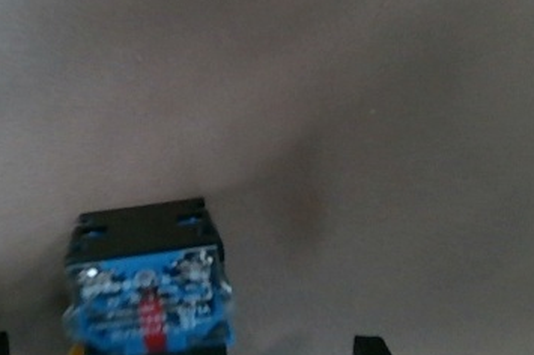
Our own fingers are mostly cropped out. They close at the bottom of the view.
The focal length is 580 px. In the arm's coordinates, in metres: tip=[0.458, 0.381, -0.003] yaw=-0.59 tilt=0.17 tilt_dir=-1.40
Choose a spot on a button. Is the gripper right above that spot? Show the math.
Button: at (152, 337)
Where the gripper would land: (188, 349)
Gap right in the image ≈ -0.009 m
Gap up in the image ≈ 0.024 m
Image right, in the arm's axes = (cos(yaw), sin(yaw)) = (cos(-0.59), sin(-0.59)) = (0.831, -0.556)
Image up, in the arm's axes = (-sin(yaw), cos(yaw)) = (0.556, 0.831)
Move = gap right × image right + gap up × image up = -0.009 × (0.831, -0.556) + 0.024 × (0.556, 0.831) = (0.006, 0.025) m
New position = tip + move = (0.458, 0.381) + (0.006, 0.025) = (0.464, 0.406) m
Length of the move = √(0.006² + 0.025²) = 0.026 m
Lined up (within 0.02 m)? 0.026 ≥ 0.02, so no
